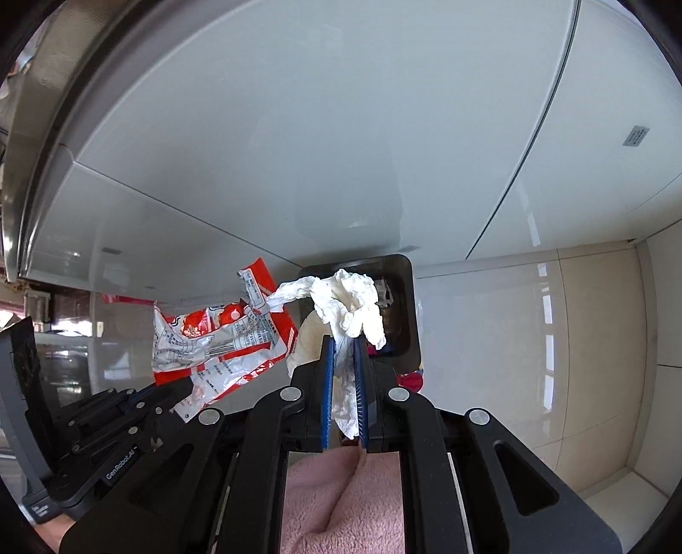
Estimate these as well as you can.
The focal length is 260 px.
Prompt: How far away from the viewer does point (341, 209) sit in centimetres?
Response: That's 30.5 cm.

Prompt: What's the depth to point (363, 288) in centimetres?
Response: 12.8 cm or so.

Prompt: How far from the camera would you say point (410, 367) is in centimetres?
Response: 40.0 cm, roughly.

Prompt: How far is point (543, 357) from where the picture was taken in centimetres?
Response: Around 56.7 cm.

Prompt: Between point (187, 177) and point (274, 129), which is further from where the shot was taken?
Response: Point (187, 177) sits farther back.

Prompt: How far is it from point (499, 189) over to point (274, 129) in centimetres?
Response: Roughly 25.4 cm in a straight line.

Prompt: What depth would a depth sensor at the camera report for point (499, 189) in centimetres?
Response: Around 25.6 cm.

